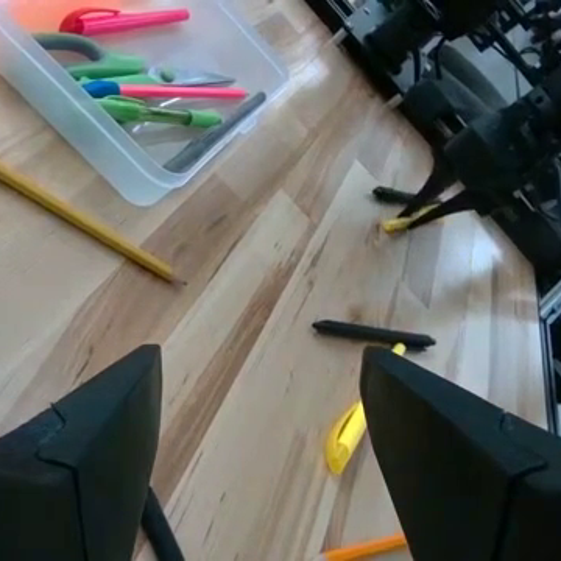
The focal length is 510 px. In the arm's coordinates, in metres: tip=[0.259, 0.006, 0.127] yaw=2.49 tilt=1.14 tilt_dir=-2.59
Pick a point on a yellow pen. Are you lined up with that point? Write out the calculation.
Yellow pen: at (346, 435)
Spot straight below the gripper: (43, 503)
Gap right in the picture ≈ 0.166 m
Gap up in the picture ≈ 0.061 m
Picture right, in the arm's axes = (cos(yaw), sin(yaw)) = (cos(2.49), sin(2.49)) = (-0.795, 0.606)
Picture up, in the arm's axes = (-sin(yaw), cos(yaw)) = (-0.606, -0.795)
Move = gap right × picture right + gap up × picture up = 0.166 × (-0.795, 0.606) + 0.061 × (-0.606, -0.795) = (-0.169, 0.052) m
Target = tip + move = (0.259, 0.006) + (-0.169, 0.052) = (0.090, 0.058) m
Distance to move = √((-0.169)² + 0.052²) = 0.177 m
Lined up (within 0.02 m)? 0.177 ≥ 0.02, so no
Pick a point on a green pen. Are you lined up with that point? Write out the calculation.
Green pen: at (128, 109)
Spot straight below the gripper: (43, 503)
Gap right in the picture ≈ -0.010 m, after correcting for the viewing angle (in raw pixels, the point is right of the landing spot)
Gap up in the picture ≈ 0.208 m
Picture right, in the arm's axes = (cos(yaw), sin(yaw)) = (cos(2.49), sin(2.49)) = (-0.795, 0.606)
Picture up, in the arm's axes = (-sin(yaw), cos(yaw)) = (-0.606, -0.795)
Move = gap right × picture right + gap up × picture up = -0.010 × (-0.795, 0.606) + 0.208 × (-0.606, -0.795) = (-0.118, -0.171) m
Target = tip + move = (0.259, 0.006) + (-0.118, -0.171) = (0.141, -0.165) m
Distance to move = √((-0.118)² + (-0.171)²) = 0.208 m
Lined up (within 0.02 m)? 0.208 ≥ 0.02, so no
